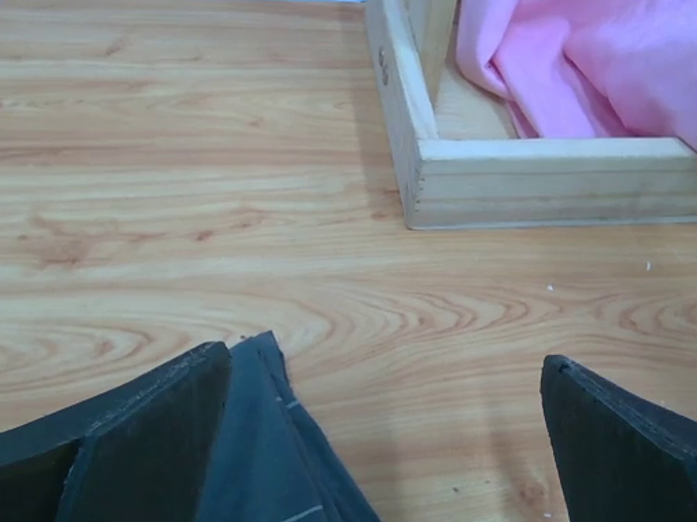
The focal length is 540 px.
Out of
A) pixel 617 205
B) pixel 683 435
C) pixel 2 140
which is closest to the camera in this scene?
pixel 683 435

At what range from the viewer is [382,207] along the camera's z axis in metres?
0.317

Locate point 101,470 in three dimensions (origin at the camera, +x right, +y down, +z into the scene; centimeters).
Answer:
(-3.9, 3.3, 8.6)

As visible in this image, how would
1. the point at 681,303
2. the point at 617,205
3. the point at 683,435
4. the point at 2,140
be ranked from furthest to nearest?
the point at 2,140 > the point at 617,205 > the point at 681,303 > the point at 683,435

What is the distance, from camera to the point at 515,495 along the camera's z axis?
0.212m

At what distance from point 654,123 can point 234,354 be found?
26.9 cm

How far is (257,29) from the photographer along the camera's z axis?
1.441ft

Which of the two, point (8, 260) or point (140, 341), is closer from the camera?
point (140, 341)

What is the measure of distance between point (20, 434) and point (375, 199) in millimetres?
252

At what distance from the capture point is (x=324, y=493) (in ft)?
0.593

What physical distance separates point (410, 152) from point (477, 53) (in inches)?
5.04

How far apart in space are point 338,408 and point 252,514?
0.071 m

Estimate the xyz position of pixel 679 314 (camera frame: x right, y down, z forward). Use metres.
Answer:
(0.176, 0.028, 0.274)

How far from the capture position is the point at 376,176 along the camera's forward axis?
0.335 m

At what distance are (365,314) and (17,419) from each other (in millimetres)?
157

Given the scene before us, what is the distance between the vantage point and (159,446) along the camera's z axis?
0.353 ft

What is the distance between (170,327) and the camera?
26.0 centimetres

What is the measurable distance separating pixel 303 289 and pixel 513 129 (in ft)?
0.613

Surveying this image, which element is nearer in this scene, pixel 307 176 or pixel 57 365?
pixel 57 365

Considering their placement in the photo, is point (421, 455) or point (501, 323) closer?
point (421, 455)

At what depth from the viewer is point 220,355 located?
147 millimetres

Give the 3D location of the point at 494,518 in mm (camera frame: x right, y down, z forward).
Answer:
(58, 103, 206)

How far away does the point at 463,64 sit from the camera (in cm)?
38.5
